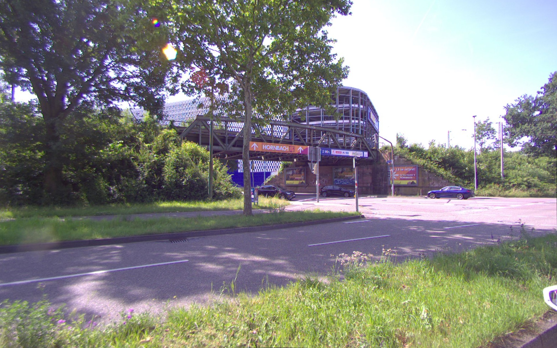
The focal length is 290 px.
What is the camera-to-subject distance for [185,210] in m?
14.6

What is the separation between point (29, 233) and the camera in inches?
299

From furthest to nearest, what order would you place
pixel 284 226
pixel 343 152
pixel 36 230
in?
pixel 343 152
pixel 284 226
pixel 36 230

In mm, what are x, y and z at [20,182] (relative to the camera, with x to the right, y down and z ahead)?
(-14915, 341, 16359)

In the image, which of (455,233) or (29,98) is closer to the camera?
(455,233)

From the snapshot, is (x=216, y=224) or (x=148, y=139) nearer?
(x=216, y=224)

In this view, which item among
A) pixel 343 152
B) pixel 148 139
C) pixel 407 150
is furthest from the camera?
pixel 407 150

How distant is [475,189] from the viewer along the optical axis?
37434mm

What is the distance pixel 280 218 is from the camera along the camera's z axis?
10940mm

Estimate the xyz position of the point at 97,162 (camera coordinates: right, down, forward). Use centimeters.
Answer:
(-1179, -85, 1834)

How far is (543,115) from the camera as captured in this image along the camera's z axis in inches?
2041

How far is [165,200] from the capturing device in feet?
61.4

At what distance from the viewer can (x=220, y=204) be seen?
679 inches

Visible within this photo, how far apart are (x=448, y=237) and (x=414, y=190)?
35.0 meters

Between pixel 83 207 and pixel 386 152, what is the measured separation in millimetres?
37679

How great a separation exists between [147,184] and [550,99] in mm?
67127

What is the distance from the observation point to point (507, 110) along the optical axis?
56.1 meters

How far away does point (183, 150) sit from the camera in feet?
72.6

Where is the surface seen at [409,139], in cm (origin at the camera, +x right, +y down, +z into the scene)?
(2035, -559, 4495)

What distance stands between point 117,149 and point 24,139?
525 centimetres

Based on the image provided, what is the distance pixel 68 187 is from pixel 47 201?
3.99 ft

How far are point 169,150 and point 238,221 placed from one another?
14778 mm

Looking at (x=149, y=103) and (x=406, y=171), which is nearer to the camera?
(x=149, y=103)
